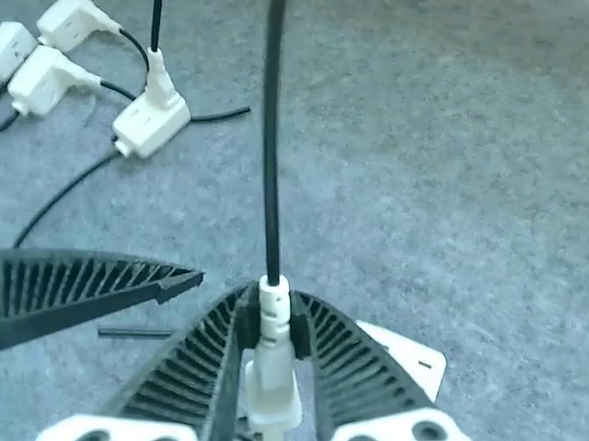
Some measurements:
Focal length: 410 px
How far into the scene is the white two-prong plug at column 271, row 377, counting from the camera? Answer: The white two-prong plug at column 271, row 377 has a depth from the camera of 12.0 cm.
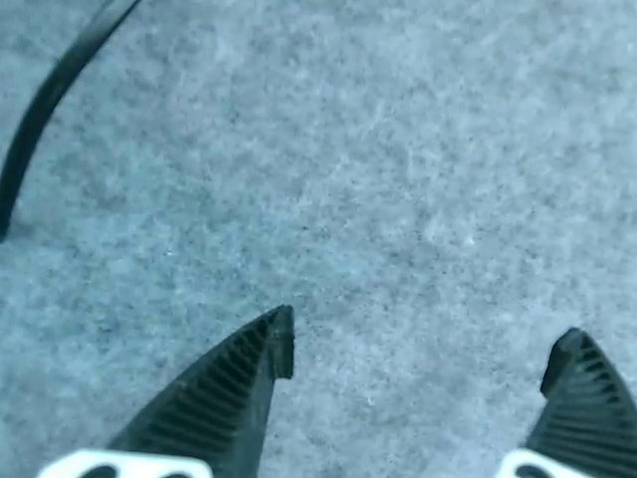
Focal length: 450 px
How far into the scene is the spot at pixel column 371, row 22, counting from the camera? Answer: The spot at pixel column 371, row 22 has a depth from the camera of 13.7 cm.
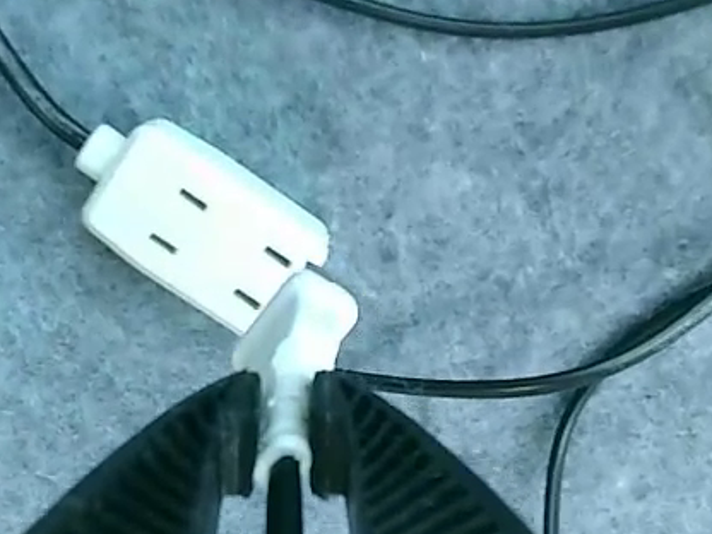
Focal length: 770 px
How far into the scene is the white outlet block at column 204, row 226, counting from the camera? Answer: The white outlet block at column 204, row 226 has a depth from the camera of 16.3 cm.
